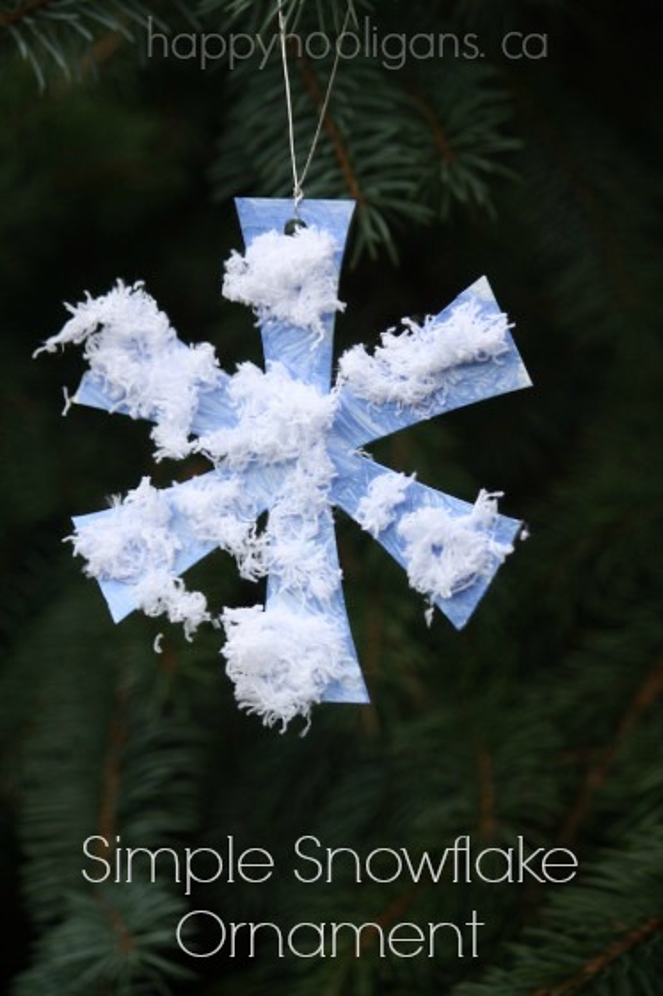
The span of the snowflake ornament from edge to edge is 93 mm.
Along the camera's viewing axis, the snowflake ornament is 436 mm out.
